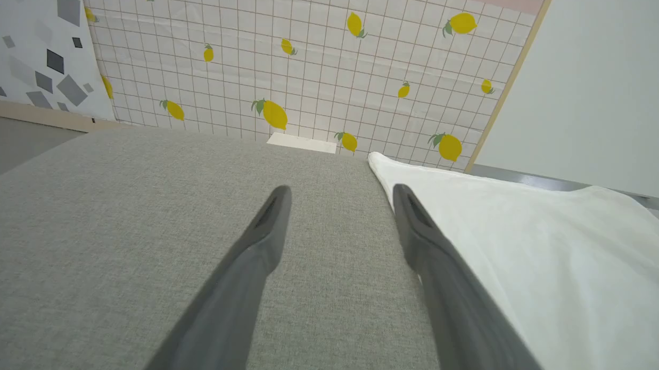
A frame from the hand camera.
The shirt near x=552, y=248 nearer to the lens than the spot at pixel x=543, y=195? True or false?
true
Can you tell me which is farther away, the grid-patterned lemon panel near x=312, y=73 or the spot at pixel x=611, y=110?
the spot at pixel x=611, y=110
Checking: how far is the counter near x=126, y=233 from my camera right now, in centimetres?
21.0 cm
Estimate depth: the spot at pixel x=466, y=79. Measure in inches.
29.0 in
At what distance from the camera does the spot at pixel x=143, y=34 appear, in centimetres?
74.8 cm
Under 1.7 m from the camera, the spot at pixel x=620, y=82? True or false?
true
